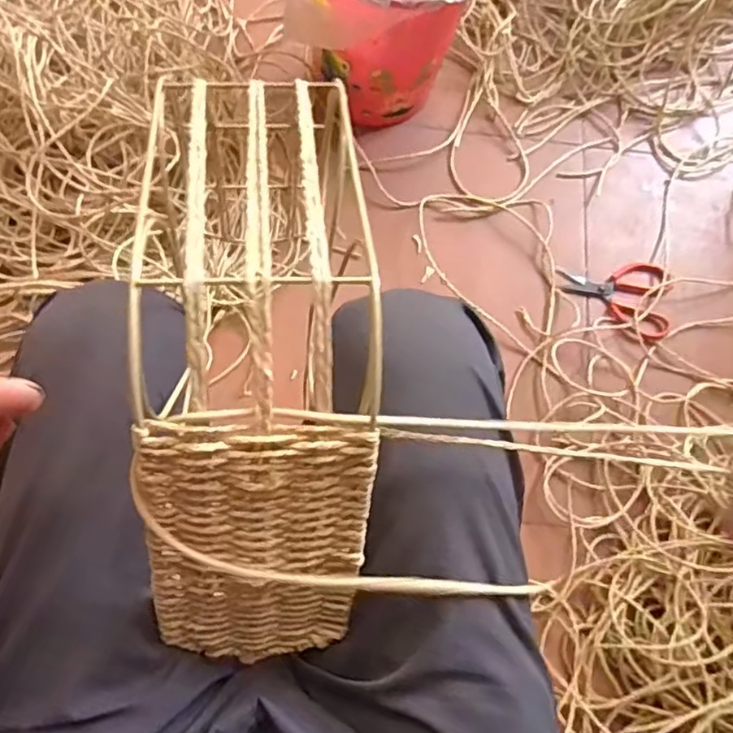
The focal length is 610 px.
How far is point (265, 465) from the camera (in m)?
0.277
